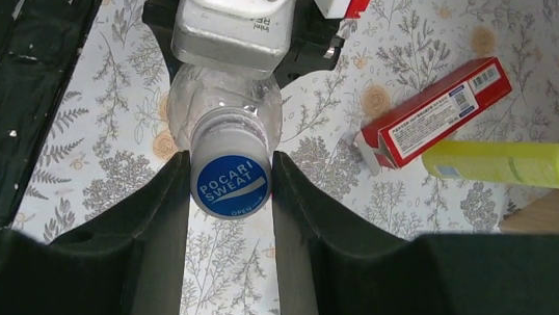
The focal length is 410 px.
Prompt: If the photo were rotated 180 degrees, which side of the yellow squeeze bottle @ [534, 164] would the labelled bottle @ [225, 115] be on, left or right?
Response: right

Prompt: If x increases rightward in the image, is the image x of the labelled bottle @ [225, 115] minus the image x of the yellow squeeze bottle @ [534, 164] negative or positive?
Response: negative

